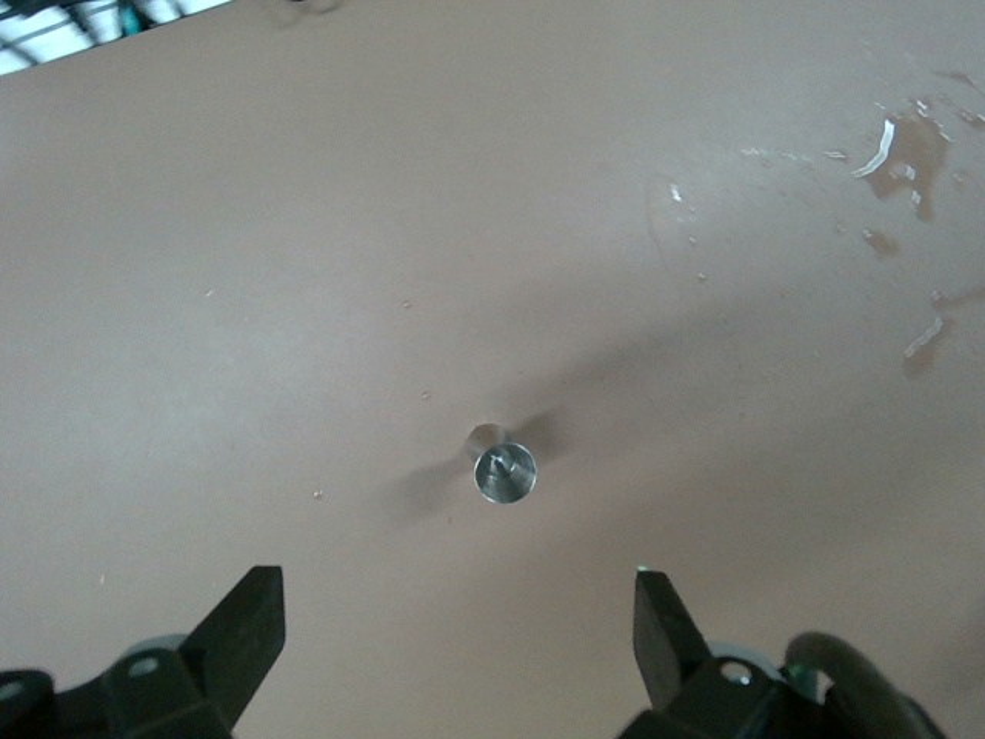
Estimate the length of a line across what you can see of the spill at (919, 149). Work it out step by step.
Physical size ≈ 8.4 cm
Edge pixels: (894, 193), (936, 121)
Size in pixels = √((936 - 894)² + (193 - 121)²) = 83 px
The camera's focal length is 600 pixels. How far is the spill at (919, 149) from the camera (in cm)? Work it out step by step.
Distance from the camera = focal length × physical size / size in pixels = 600 × 8.4 / 83 = 60.7 cm
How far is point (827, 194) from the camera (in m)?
0.593
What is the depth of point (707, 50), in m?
0.568
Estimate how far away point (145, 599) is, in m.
0.541
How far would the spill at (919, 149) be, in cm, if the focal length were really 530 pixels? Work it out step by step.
Distance from the camera = focal length × physical size / size in pixels = 530 × 8.4 / 83 = 53.6 cm
